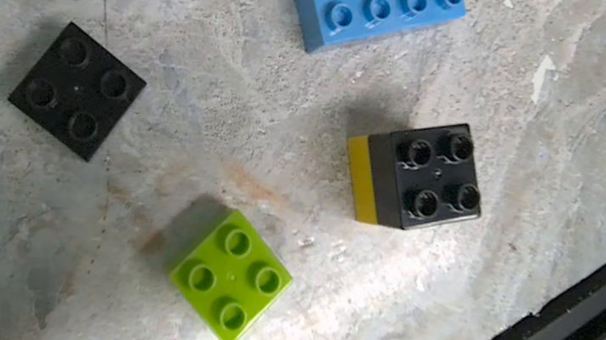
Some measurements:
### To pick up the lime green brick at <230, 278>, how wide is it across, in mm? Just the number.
31

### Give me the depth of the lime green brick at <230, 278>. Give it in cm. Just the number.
19.4

